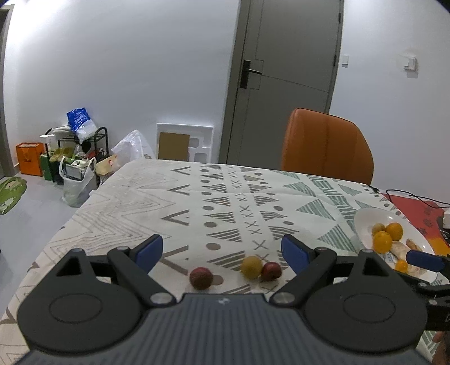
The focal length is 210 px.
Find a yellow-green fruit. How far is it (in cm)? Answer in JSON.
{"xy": [251, 267], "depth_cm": 22.7}
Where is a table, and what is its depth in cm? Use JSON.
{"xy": [158, 202], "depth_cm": 34.1}
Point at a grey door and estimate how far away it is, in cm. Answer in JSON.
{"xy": [284, 81], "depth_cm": 147.6}
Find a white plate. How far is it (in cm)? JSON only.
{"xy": [366, 218], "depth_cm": 32.7}
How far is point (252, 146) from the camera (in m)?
1.730
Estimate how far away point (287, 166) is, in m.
0.683
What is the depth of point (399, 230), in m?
0.281
